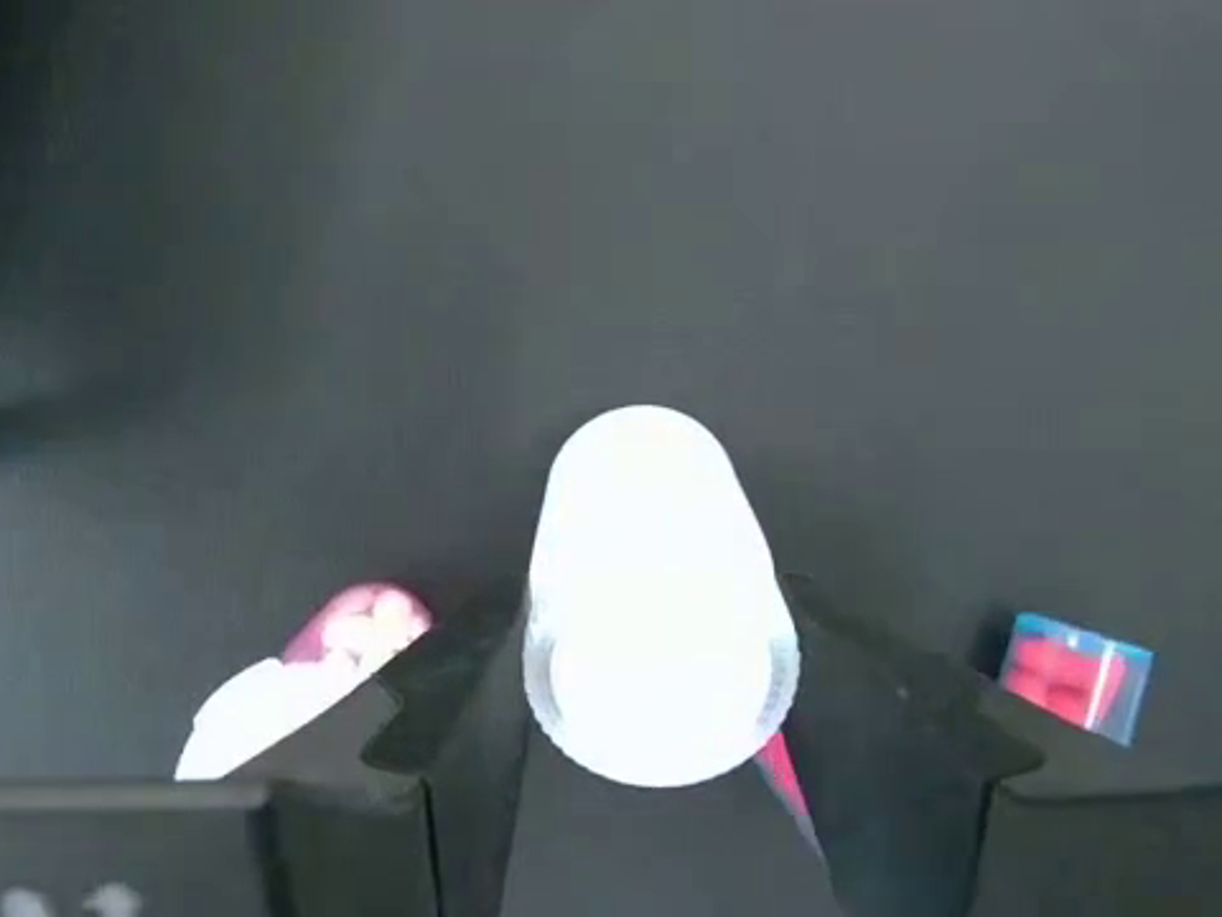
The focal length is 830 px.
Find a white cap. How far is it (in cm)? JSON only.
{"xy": [663, 635], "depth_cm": 8.7}
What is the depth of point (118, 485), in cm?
14.4
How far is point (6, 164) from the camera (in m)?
0.14
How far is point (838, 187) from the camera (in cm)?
15.1
